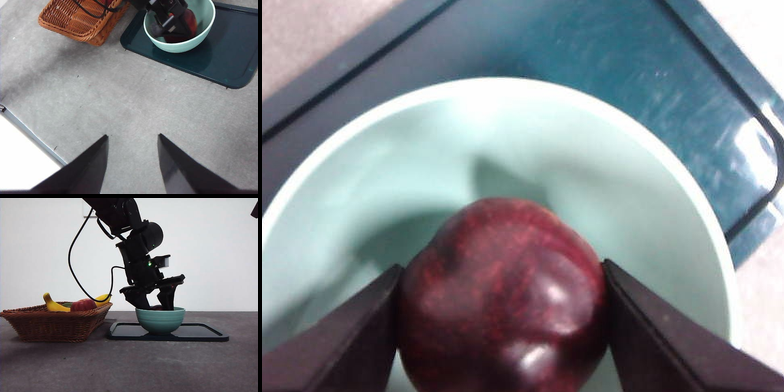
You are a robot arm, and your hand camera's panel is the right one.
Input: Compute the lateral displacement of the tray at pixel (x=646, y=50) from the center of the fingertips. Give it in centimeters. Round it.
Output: Approximately 6 cm to the right.
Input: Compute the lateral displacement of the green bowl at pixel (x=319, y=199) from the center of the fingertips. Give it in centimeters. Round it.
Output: Approximately 5 cm to the left.
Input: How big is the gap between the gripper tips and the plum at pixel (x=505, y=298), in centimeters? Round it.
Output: About 3 cm from the plum at pixel (x=505, y=298).
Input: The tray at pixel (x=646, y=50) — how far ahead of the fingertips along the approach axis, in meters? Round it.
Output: It's 0.08 m.
